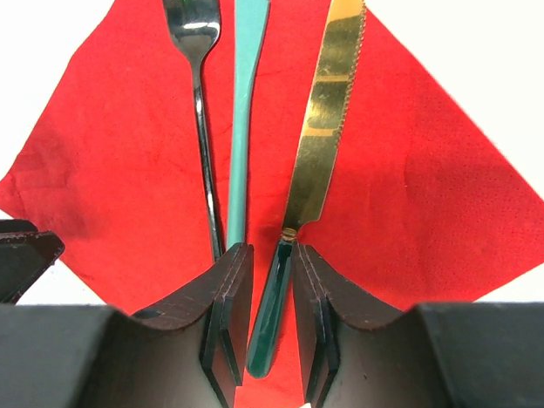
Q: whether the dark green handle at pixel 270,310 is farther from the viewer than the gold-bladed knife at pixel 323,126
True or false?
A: True
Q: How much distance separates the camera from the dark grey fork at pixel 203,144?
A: 15.5 cm
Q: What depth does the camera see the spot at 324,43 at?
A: 13.3 cm
